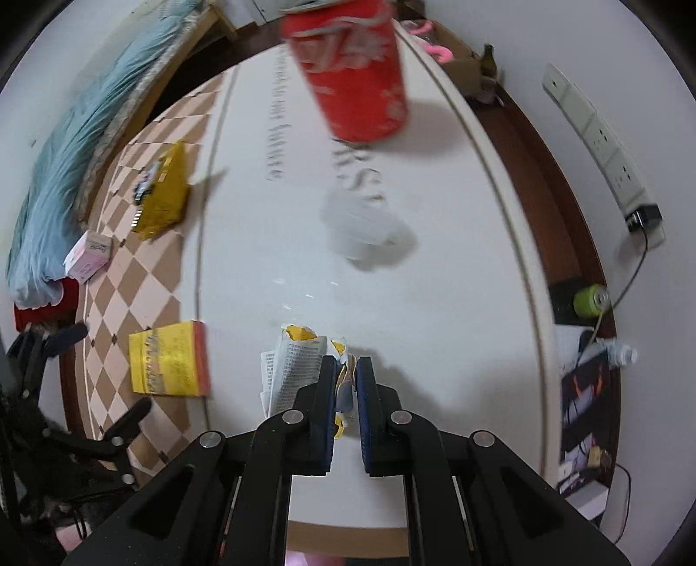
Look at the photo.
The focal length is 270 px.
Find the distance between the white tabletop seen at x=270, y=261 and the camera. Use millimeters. 177
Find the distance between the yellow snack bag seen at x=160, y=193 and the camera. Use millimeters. 174
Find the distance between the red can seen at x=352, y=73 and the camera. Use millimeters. 110
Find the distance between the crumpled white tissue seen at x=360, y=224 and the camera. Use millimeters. 159
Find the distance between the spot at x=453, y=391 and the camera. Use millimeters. 132
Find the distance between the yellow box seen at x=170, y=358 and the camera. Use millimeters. 173
